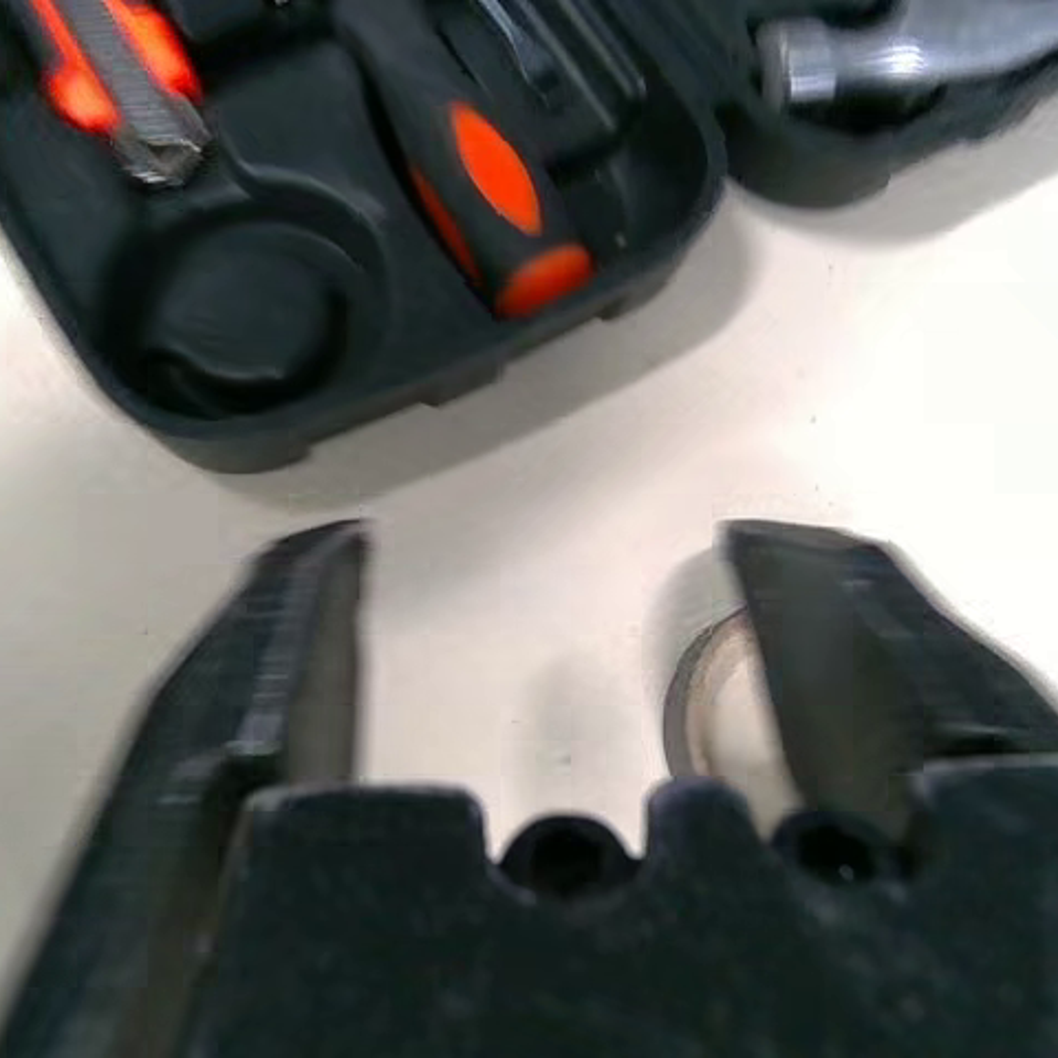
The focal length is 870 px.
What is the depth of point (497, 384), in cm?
18.6
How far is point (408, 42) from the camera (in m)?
0.188
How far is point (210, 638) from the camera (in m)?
0.074
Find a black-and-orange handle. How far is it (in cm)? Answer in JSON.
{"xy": [479, 164], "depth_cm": 18.1}
